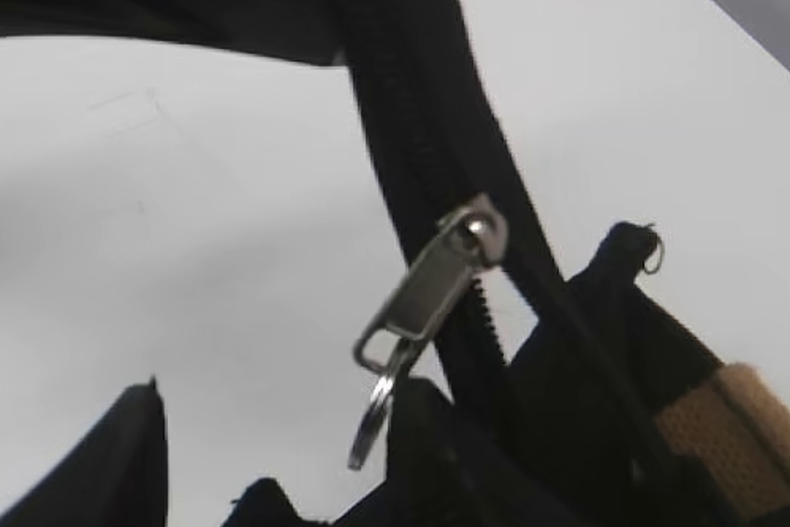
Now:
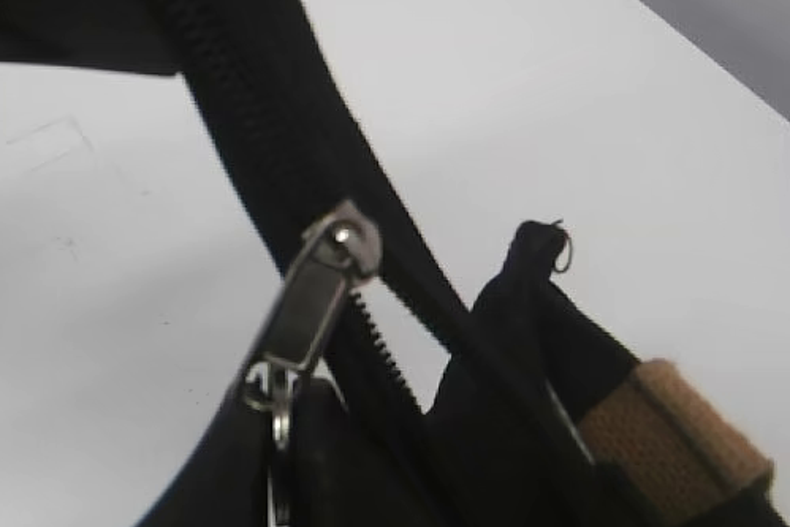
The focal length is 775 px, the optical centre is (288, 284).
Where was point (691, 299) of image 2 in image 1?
[752, 313]
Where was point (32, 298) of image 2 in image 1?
[105, 260]
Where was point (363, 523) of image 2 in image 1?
on the gripper
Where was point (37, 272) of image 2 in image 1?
[111, 236]
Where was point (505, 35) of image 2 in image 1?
[584, 35]
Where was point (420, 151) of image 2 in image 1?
hidden
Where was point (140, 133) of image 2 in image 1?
[216, 109]
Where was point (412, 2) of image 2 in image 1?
out of view
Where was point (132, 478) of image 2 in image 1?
[192, 439]
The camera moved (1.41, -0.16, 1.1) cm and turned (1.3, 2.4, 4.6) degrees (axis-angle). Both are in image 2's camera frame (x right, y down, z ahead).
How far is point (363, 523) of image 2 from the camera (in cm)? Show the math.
Same point in image 1: it moves with the camera, so can't triangulate
Depth ≈ 8.0 cm
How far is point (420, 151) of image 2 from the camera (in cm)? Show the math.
Same point in image 1: hidden, so can't triangulate
Depth ≈ 39.4 cm
